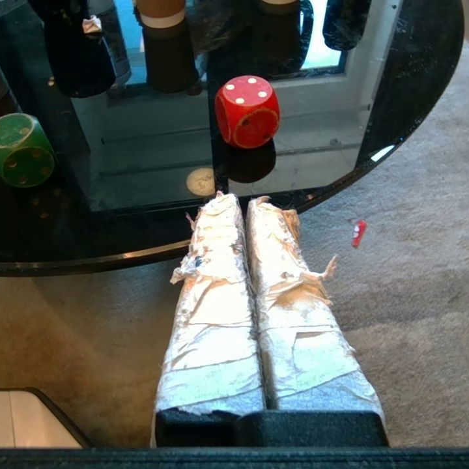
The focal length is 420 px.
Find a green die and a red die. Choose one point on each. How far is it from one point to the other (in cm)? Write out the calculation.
Green die: at (18, 147), depth ≈ 34.6 cm
Red die: at (247, 106), depth ≈ 35.0 cm
Gap in the image plane ≈ 19.5 cm
Depth gap = 35.0 − 34.6 = 0.4 cm
Total distance = √(gap in the image plane² + depth gap²) = √(19.5² + 0.4²) = 19.5 cm
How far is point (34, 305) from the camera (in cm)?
80.3
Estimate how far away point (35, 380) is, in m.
0.726
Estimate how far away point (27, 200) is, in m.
0.374
